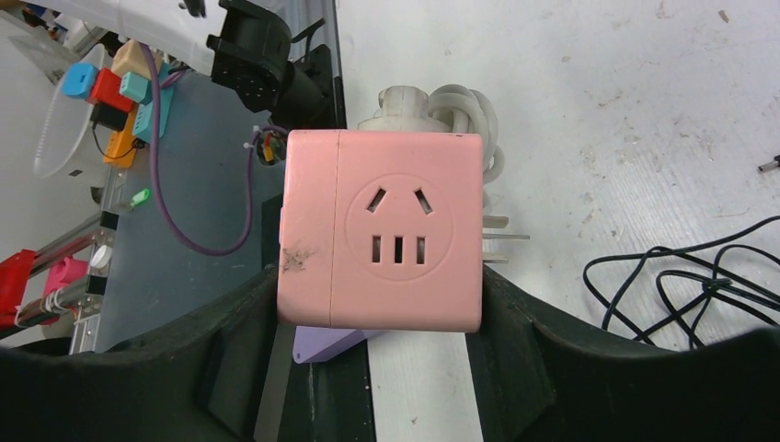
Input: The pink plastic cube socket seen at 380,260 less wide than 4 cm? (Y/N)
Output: N.
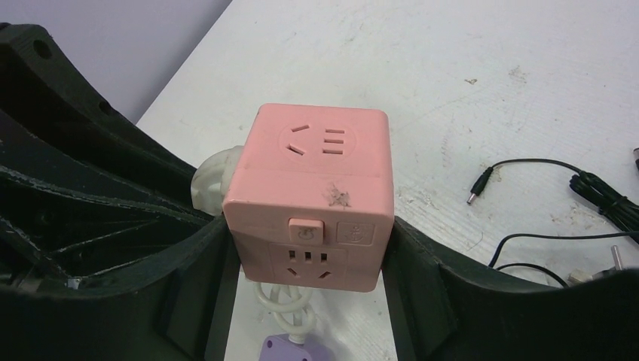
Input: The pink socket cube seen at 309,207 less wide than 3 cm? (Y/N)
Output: N.
